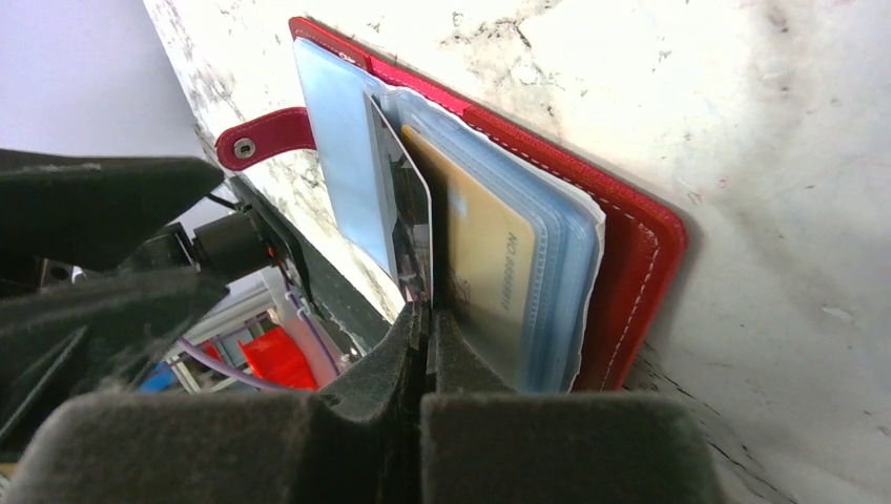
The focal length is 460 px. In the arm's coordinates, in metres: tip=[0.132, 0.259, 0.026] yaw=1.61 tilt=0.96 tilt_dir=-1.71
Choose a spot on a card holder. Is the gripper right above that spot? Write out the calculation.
Card holder: at (644, 230)
Where the gripper would land: (470, 292)
Gap right in the image ≈ 0.054 m
Gap up in the image ≈ 0.064 m
Image right, in the arm's axes = (cos(yaw), sin(yaw)) = (cos(1.61), sin(1.61)) = (-0.039, 0.999)
Image up, in the arm's axes = (-sin(yaw), cos(yaw)) = (-0.999, -0.039)
Move = gap right × image right + gap up × image up = 0.054 × (-0.039, 0.999) + 0.064 × (-0.999, -0.039) = (-0.066, 0.051) m
New position = tip + move = (0.132, 0.259) + (-0.066, 0.051) = (0.066, 0.310) m
Length of the move = √((-0.066)² + 0.051²) = 0.083 m
Lined up (within 0.02 m)? 0.083 ≥ 0.02, so no
